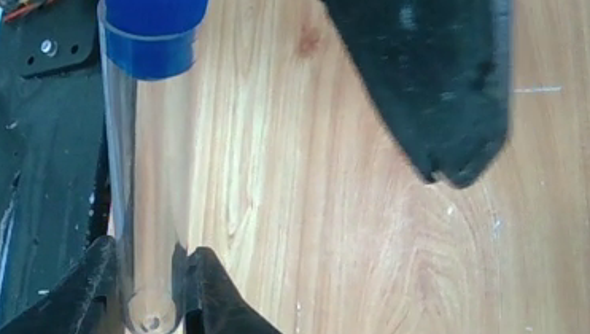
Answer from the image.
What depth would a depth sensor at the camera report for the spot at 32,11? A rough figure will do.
0.44 metres
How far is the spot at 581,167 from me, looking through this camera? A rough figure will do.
0.26 metres
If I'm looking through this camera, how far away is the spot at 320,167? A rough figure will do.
0.31 metres
